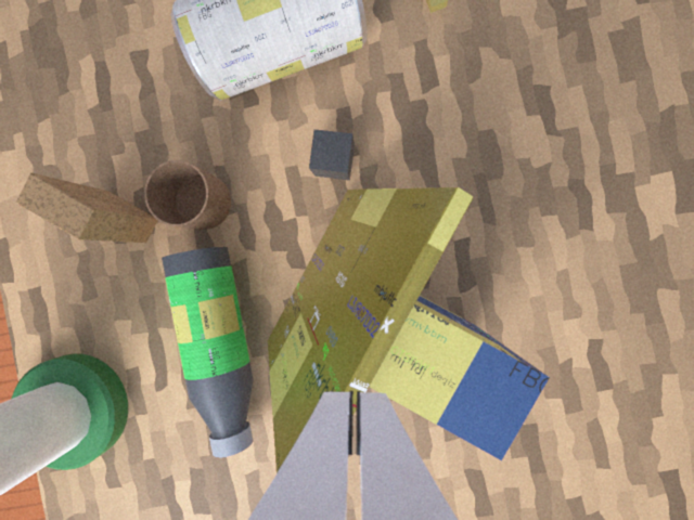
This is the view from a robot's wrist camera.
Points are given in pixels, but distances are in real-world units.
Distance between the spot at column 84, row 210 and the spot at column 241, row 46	147mm
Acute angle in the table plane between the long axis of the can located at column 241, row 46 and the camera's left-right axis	18°
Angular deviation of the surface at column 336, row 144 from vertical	90°
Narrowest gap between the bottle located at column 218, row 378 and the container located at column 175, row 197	18mm
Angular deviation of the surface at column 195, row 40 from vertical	70°
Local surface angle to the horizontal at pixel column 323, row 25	51°
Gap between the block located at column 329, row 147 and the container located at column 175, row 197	70mm
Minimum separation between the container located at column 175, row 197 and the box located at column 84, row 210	18mm
